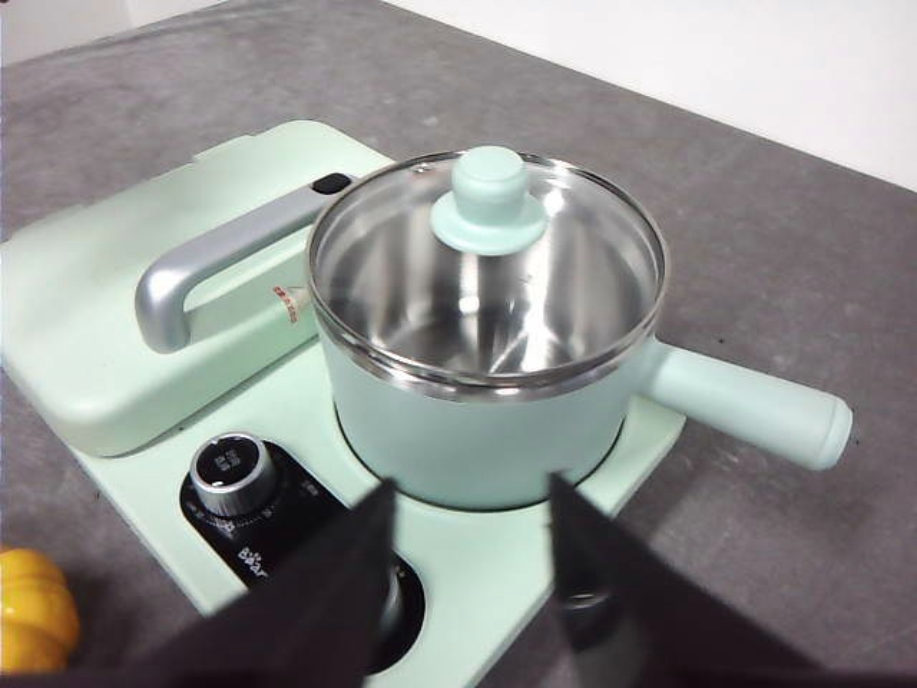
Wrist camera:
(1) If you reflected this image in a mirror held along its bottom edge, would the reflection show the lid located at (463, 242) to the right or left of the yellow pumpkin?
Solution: Right
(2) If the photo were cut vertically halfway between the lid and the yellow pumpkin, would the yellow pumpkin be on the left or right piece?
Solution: Left
